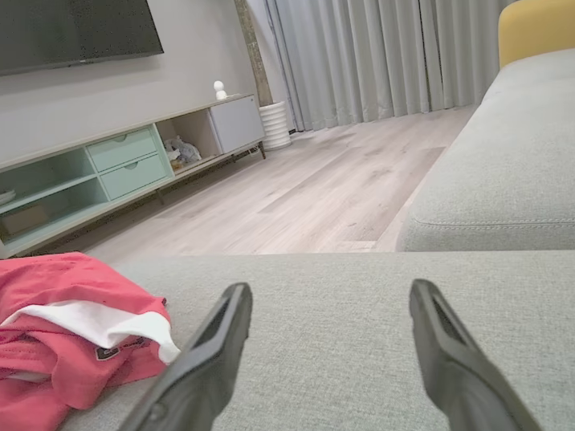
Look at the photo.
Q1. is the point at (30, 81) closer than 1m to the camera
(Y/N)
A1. N

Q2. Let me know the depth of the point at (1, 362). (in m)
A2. 0.274

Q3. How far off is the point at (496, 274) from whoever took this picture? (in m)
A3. 0.300

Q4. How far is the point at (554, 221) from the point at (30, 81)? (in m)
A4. 2.497

